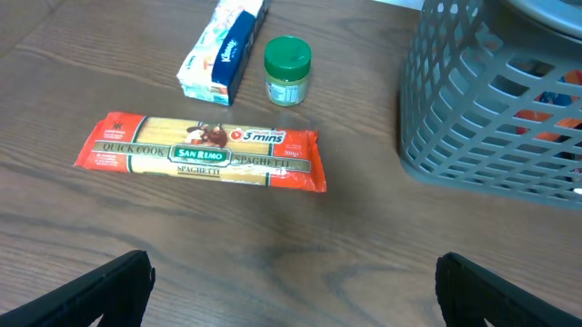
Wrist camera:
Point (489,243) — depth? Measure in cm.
38.2 cm
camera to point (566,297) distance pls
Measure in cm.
35.6 cm
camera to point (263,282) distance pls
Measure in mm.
343 mm
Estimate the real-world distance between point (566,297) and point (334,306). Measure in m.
0.286 m
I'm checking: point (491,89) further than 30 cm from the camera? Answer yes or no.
no
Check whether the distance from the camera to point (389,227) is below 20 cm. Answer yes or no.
no
